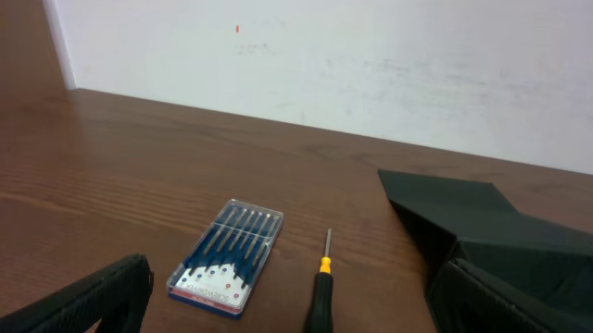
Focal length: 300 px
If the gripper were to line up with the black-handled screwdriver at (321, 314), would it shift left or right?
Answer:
Right.
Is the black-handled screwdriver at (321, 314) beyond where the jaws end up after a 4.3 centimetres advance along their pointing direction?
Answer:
Yes.
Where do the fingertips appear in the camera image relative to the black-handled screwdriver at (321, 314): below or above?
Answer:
Above.
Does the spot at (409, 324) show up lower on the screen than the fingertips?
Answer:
Yes.
